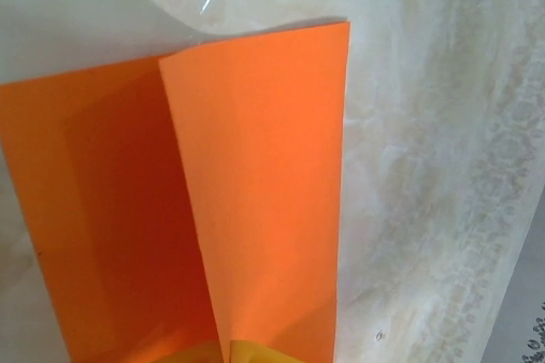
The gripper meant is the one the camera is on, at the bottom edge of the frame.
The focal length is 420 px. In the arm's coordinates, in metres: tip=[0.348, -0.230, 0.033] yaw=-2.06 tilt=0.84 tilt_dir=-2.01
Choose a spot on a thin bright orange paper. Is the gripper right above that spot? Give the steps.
Thin bright orange paper: at (175, 177)
Going straight down, the gripper lands at: (189, 332)
Error right in the image ≈ 0.001 m
Error up in the image ≈ 0.039 m
Image right, in the arm's axes = (cos(yaw), sin(yaw)) = (cos(-2.06), sin(-2.06)) = (-0.470, -0.883)
Image up, in the arm's axes = (-sin(yaw), cos(yaw)) = (0.883, -0.470)
Move = error right * image right + error up * image up = 0.001 * (-0.470, -0.883) + 0.039 * (0.883, -0.470) = (0.034, -0.019) m
New position = tip + move = (0.348, -0.230) + (0.034, -0.019) = (0.382, -0.249) m
Length of the move = sqrt(0.034^2 + (-0.019)^2) = 0.039 m
Lined up (within 0.02 m)? 0.039 >= 0.02, so no
